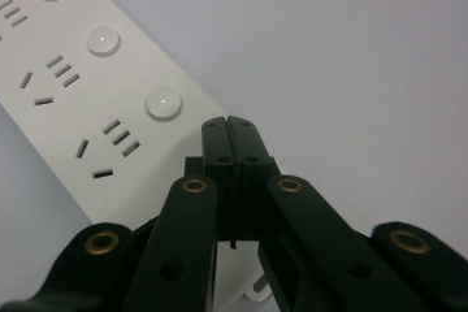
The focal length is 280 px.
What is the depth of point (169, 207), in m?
0.067
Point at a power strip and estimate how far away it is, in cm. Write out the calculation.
Pixel: (109, 109)
Edge pixels: (19, 127), (142, 33)
Apparent size = √((142 - 19)² + (127 - 33)²) = 155 px
Actual size ≈ 6.7 cm
Distance from the camera = focal length × actual size / apparent size = 280 × 6.7 / 155 = 12.1 cm
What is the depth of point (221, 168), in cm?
8.0
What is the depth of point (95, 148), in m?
0.112
